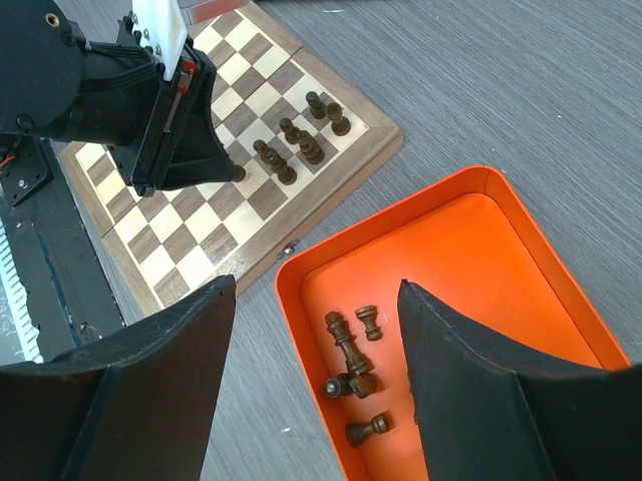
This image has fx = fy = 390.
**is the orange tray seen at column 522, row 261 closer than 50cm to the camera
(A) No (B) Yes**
B

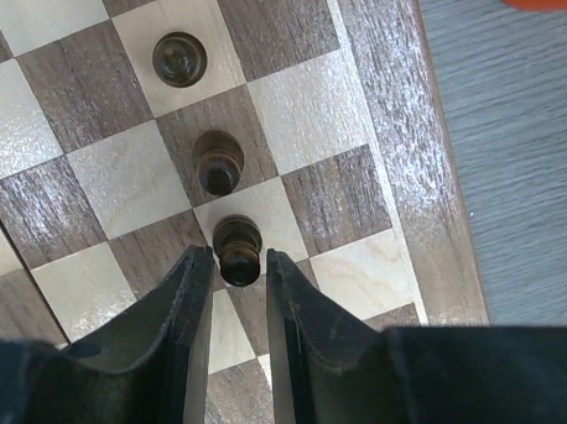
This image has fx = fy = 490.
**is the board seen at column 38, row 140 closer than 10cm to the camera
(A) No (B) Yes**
A

